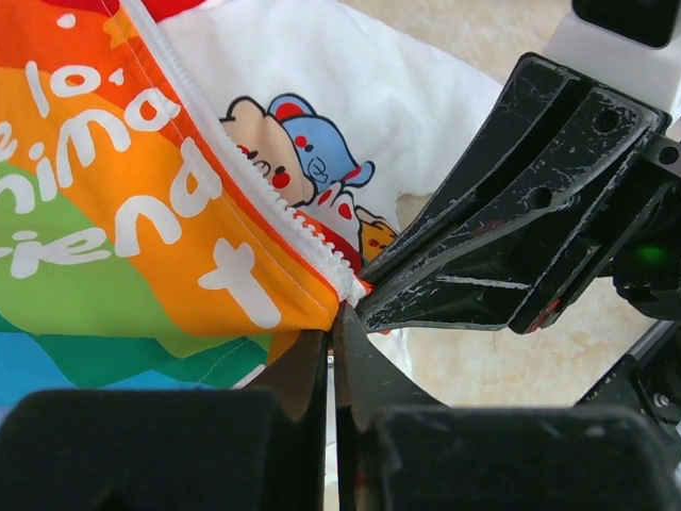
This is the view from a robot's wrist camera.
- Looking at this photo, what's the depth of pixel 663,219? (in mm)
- 240 millimeters
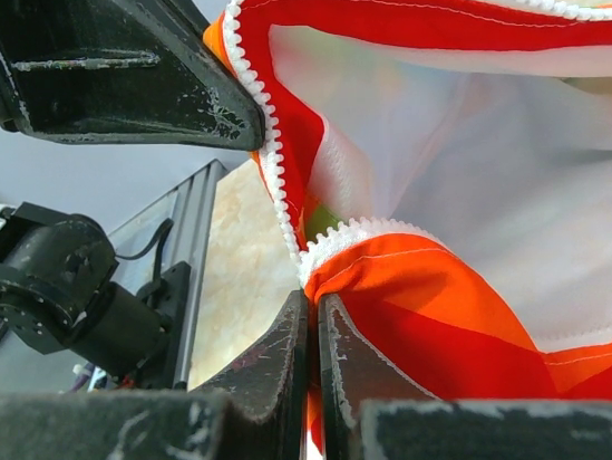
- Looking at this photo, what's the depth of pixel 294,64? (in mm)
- 144 millimeters
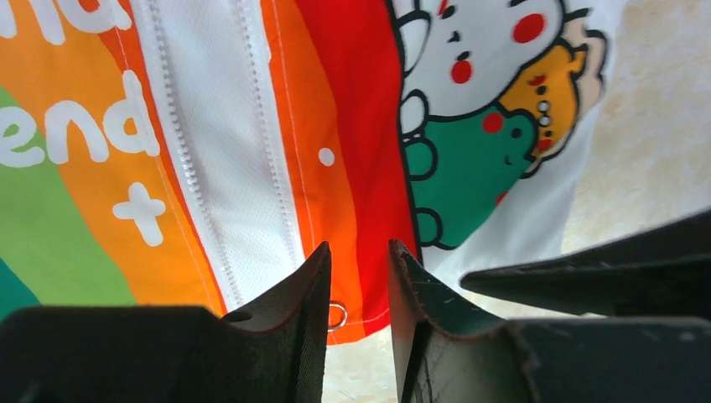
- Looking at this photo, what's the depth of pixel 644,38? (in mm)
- 194 millimeters
